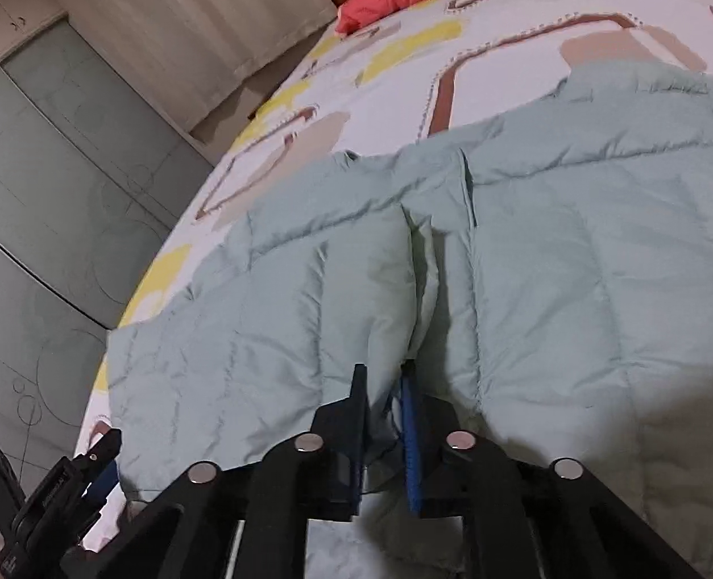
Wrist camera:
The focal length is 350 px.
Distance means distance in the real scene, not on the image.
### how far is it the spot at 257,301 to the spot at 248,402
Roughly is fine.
approx 7 cm

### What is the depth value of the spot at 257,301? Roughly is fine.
The camera is 22 cm from the spot at 257,301.

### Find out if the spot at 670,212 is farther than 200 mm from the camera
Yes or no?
no

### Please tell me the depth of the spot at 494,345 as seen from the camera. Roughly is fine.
The depth is 12 cm.

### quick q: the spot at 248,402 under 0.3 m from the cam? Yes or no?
yes

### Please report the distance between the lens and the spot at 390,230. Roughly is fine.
Roughly 16 cm from the viewpoint.

